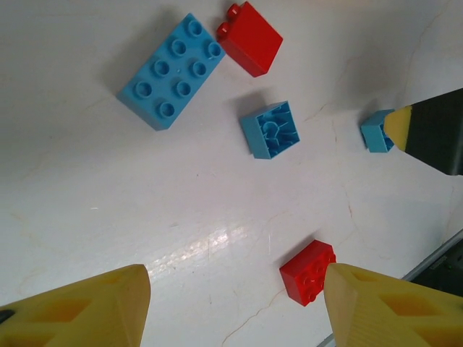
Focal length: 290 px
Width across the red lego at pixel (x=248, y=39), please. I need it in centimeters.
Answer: 4.4 centimeters.
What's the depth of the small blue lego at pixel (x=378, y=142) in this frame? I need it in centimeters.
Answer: 27.6 centimeters.
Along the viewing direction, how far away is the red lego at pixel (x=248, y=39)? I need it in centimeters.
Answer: 19.1 centimeters.
